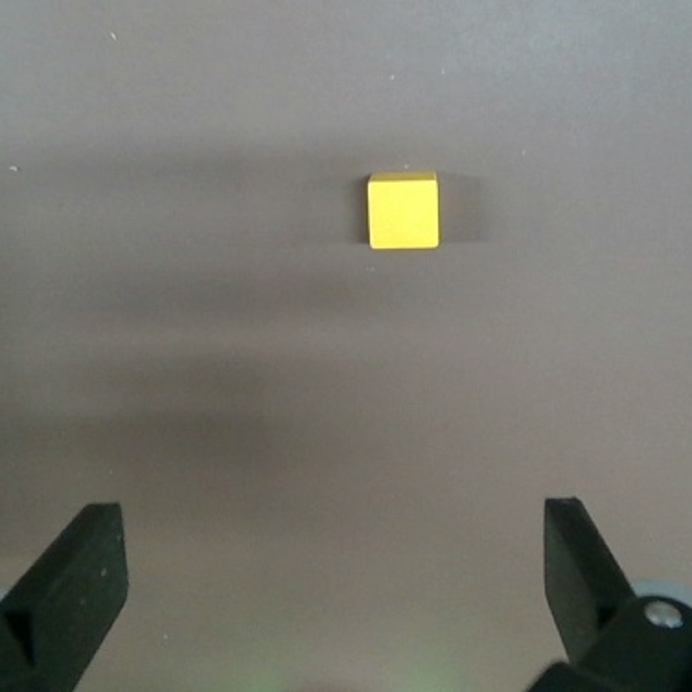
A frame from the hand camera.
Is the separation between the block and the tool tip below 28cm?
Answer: No.
